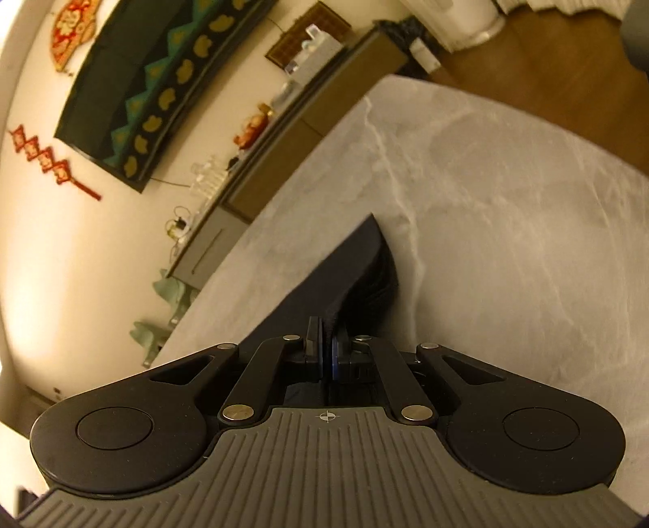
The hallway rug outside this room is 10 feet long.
Prompt: Distance from camera: which is greater, point (x=177, y=135) or the dark wall hanging @ (x=154, y=81)? Use a full sentence.
Response: Given point (x=177, y=135) and the dark wall hanging @ (x=154, y=81), the farther one from the lens is point (x=177, y=135).

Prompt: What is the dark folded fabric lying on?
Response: table

Prompt: between the spot @ (x=507, y=210) and the low brown sideboard @ (x=283, y=150) which is further from camera
Use a full sentence.
Response: Depth comparison of the spot @ (x=507, y=210) and the low brown sideboard @ (x=283, y=150): the farther is the low brown sideboard.

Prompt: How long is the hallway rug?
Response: 10 feet

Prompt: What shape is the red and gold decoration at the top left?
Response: fan-shaped

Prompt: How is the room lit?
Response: warm indoor light

